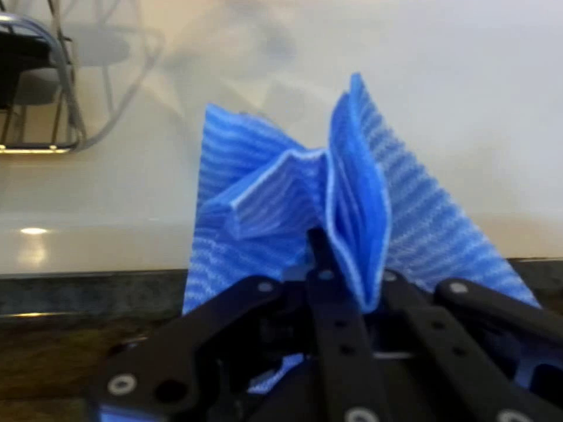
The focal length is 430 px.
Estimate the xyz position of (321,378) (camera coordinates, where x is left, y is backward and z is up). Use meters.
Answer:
(-0.007, -0.080, -0.031)

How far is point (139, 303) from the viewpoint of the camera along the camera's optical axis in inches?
7.37

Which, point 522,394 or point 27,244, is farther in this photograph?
point 27,244

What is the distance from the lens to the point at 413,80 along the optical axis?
0.880 feet

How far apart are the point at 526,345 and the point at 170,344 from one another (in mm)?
84

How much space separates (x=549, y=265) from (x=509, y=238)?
2.3 cm

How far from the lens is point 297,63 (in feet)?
0.839

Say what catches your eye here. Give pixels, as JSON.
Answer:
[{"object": "blue cloth", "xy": [360, 201]}]

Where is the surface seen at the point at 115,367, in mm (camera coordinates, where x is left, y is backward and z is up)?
(35, -87, -33)

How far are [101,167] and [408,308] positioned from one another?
0.162 metres

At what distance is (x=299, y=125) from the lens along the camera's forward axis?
9.40 inches

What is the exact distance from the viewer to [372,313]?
0.120 meters

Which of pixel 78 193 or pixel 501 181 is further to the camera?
pixel 501 181

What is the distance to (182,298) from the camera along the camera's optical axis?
19.1 centimetres

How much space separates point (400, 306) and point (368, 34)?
21.4 cm

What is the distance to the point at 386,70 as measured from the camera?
0.877 feet

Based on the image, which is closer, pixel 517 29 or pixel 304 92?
pixel 304 92

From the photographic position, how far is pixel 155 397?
0.273ft
